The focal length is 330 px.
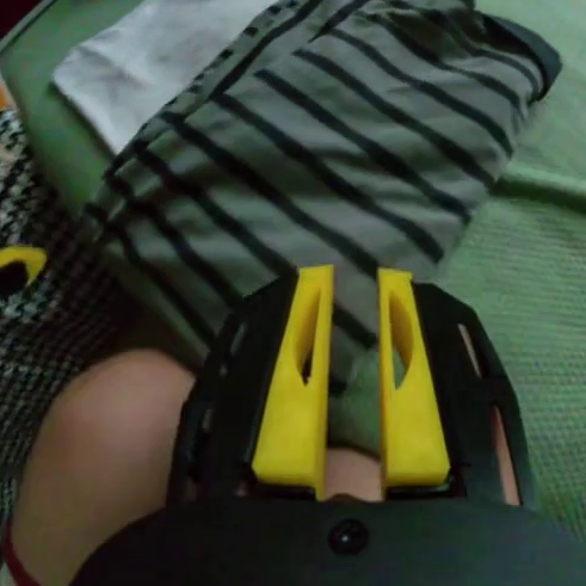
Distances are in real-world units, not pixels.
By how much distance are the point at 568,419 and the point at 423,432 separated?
0.18 metres

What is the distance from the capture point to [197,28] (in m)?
0.32

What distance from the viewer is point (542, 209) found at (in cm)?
20.0

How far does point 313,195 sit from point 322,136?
0.04 m

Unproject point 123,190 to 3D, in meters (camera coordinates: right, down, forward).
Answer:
(-0.144, -0.083, 0.258)

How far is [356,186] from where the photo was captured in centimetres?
21.3

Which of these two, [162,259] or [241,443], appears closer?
[241,443]

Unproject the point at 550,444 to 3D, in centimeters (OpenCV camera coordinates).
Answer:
(15.9, 10.0, 15.8)

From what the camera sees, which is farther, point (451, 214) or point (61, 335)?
point (61, 335)

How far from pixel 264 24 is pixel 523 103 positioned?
0.25 m

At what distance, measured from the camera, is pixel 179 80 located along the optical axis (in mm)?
309

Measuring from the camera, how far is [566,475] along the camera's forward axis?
14.9cm

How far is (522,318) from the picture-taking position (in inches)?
7.21

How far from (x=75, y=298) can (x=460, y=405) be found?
26.97 inches

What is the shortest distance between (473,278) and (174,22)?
0.46 meters

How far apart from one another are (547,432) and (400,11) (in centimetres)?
34.7

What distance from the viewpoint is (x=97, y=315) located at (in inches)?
24.99

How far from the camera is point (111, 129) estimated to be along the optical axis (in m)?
0.31

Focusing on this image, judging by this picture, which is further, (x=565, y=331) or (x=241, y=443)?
(x=565, y=331)

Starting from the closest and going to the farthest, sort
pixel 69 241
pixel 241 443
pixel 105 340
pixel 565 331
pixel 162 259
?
pixel 241 443 < pixel 565 331 < pixel 162 259 < pixel 69 241 < pixel 105 340

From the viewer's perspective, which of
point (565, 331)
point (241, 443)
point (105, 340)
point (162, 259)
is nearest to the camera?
point (241, 443)

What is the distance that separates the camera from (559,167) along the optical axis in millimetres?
194

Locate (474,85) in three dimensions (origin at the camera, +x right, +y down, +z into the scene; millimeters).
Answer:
(134, -163, 204)
